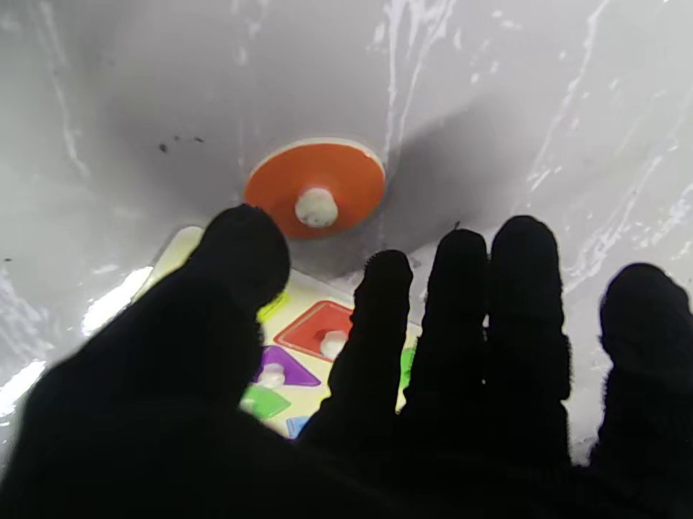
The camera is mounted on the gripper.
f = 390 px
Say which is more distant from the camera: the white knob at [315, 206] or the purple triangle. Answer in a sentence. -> That would be the purple triangle.
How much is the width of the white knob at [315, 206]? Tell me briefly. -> Somewhere near 1.4 centimetres.
